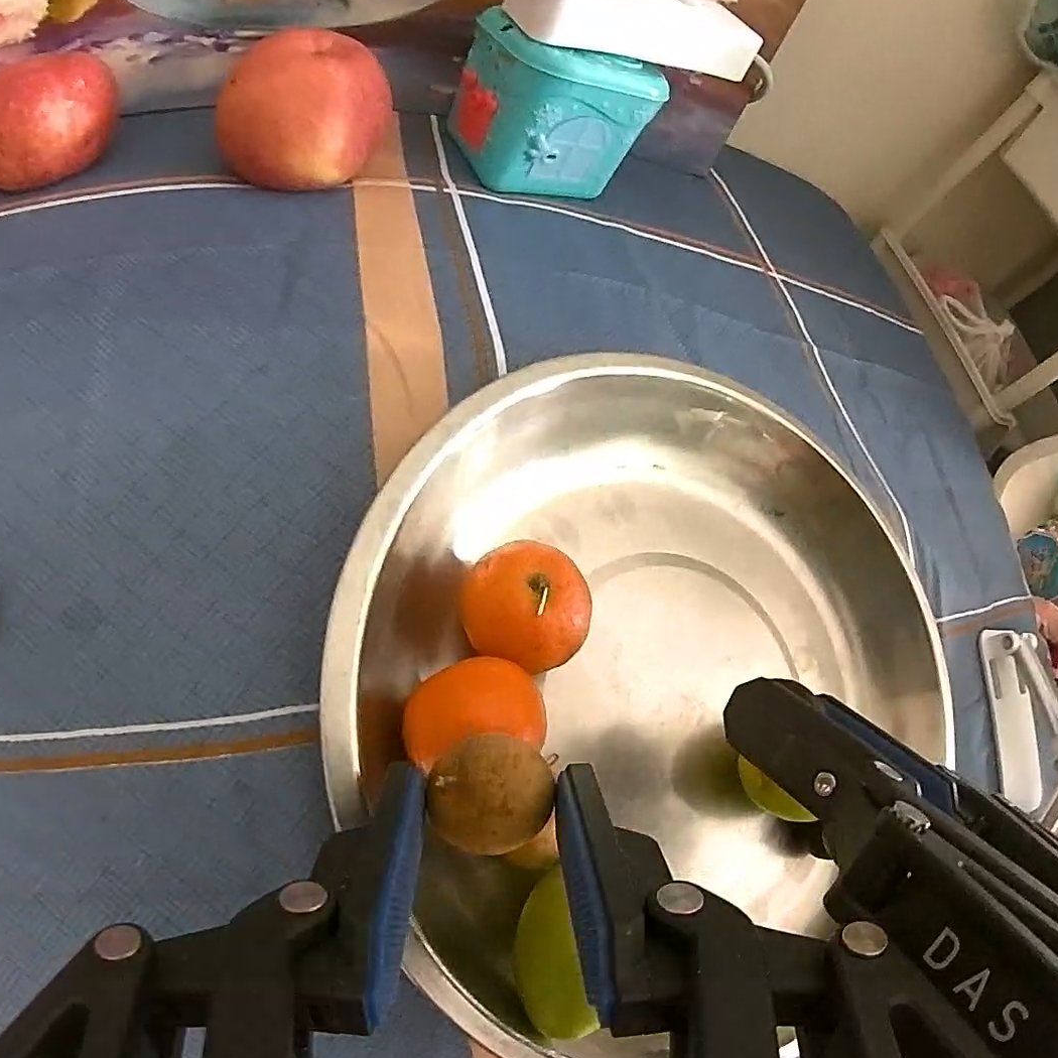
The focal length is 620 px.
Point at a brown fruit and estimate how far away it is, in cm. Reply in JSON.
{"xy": [491, 791], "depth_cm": 11.1}
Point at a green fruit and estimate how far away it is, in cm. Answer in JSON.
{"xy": [547, 950], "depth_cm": 12.9}
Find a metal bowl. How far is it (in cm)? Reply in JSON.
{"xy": [732, 555], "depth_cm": 21.4}
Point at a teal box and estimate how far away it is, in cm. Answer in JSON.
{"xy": [541, 118], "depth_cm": 20.0}
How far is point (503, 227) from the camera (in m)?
0.23
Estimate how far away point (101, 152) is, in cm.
18.1
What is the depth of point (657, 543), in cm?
20.5
